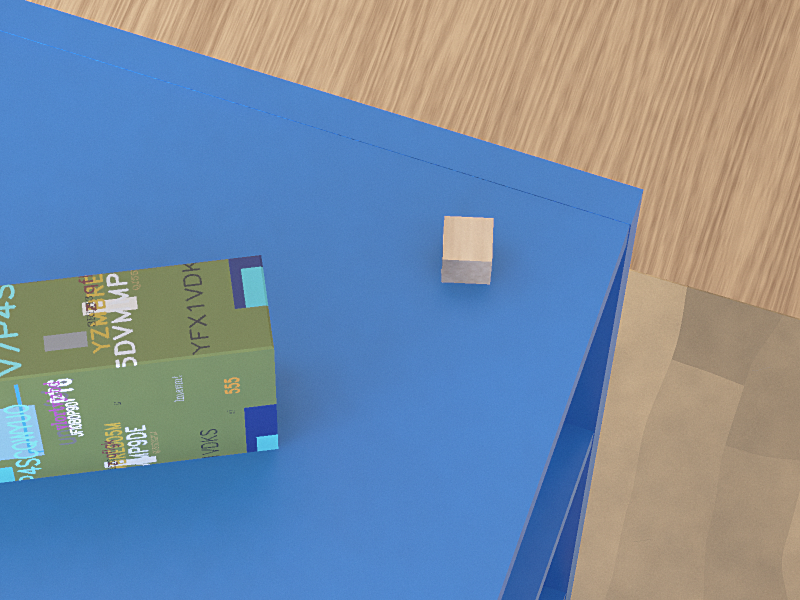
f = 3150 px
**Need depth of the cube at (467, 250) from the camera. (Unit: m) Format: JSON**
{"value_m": 1.20}

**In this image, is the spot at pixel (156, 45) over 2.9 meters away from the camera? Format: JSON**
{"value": false}

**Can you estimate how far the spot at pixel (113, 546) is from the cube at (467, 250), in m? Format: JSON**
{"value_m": 0.18}

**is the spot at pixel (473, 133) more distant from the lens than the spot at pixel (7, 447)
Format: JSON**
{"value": true}

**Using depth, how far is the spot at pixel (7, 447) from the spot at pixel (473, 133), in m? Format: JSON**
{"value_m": 1.53}

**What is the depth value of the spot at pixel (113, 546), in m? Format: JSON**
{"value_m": 1.17}

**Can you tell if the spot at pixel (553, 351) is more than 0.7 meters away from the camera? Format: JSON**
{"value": true}

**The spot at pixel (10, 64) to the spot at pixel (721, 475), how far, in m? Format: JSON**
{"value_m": 0.70}

